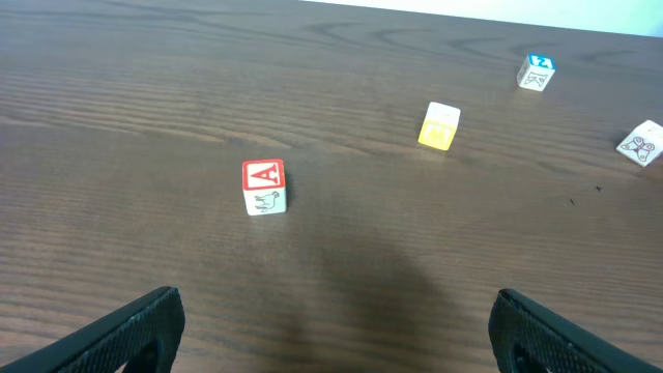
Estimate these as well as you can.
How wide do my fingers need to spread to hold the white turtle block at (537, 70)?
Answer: Roughly 3.5 centimeters
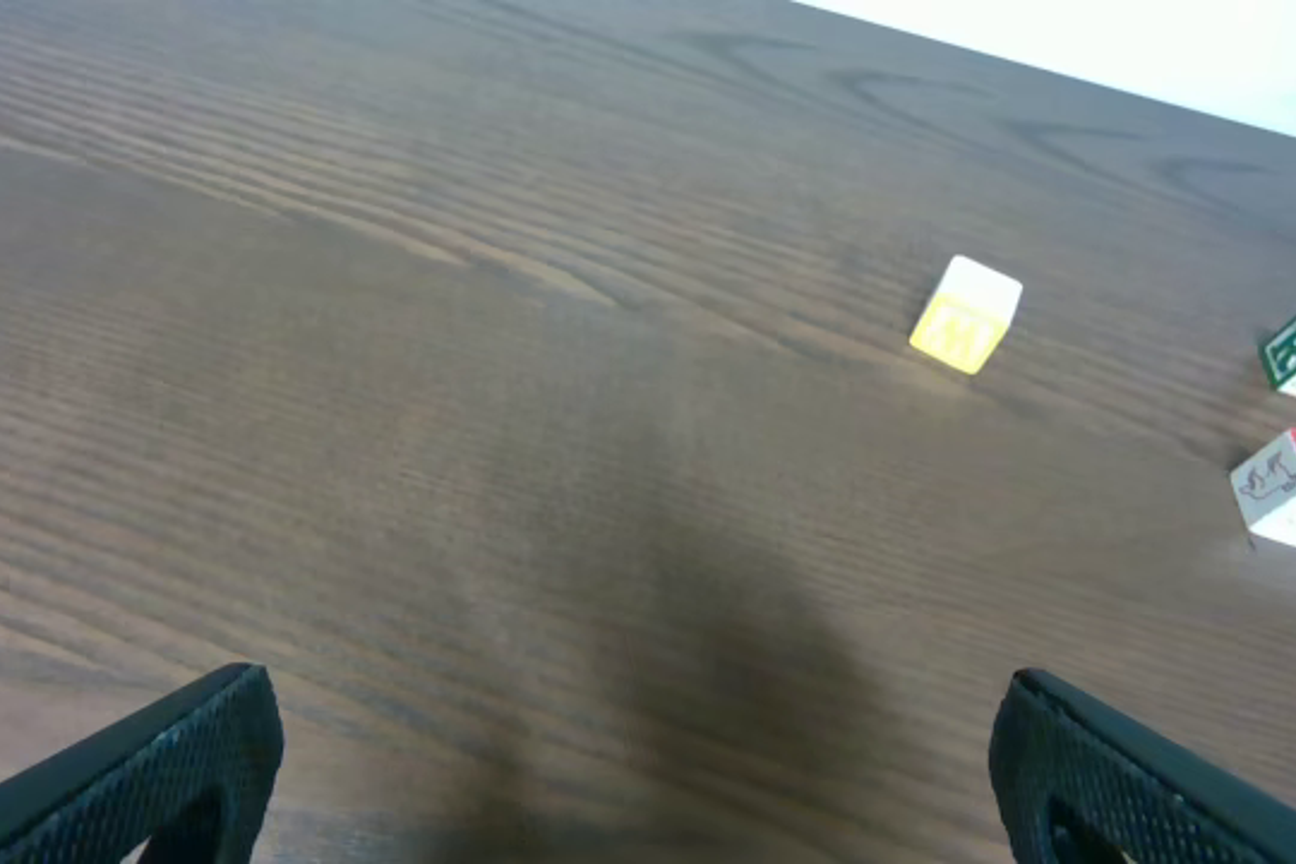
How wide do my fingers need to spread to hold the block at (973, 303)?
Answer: Roughly 3.0 centimeters
